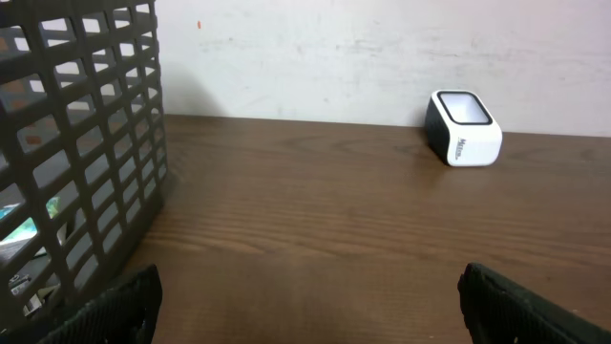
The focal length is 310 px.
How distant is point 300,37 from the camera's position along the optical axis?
1.749ft

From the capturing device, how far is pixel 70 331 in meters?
0.063

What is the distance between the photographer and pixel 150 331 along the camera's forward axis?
0.092 meters

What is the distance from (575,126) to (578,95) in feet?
0.221

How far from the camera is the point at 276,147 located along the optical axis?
516 mm

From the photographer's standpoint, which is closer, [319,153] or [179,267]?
[179,267]

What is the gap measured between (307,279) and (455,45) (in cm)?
47.3

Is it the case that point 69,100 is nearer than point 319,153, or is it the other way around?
point 69,100

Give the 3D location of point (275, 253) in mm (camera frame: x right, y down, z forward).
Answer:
(-34, 84, 321)

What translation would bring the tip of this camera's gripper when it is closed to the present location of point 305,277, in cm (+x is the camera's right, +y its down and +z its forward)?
(-0.2, 6.7, 20.3)

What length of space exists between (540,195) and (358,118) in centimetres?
32.0

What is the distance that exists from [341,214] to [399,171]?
13.7cm

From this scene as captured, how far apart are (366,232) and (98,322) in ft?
1.009

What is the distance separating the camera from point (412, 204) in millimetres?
397

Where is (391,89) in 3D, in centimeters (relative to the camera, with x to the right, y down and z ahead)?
(15.6, -15.4, 57.5)

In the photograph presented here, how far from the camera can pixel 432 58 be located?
54.3 centimetres

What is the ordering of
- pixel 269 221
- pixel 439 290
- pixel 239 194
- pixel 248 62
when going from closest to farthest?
pixel 439 290 → pixel 269 221 → pixel 239 194 → pixel 248 62

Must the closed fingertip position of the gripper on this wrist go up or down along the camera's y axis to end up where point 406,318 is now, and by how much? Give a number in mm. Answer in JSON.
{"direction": "down", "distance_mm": 93}

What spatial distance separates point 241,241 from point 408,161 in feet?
0.968

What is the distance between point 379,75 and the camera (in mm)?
561

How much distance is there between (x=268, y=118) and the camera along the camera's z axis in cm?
61.5

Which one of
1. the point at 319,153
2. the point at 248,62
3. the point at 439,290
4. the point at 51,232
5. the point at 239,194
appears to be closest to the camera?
the point at 51,232

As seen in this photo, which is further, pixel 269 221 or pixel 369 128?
pixel 369 128

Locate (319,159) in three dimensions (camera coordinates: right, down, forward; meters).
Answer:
(0.018, -0.021, 0.488)

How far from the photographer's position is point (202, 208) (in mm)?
377

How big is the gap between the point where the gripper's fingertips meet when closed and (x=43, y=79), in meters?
0.174

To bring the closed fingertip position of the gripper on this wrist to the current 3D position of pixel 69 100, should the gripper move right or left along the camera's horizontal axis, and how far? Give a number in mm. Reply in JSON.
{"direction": "left", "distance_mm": 141}
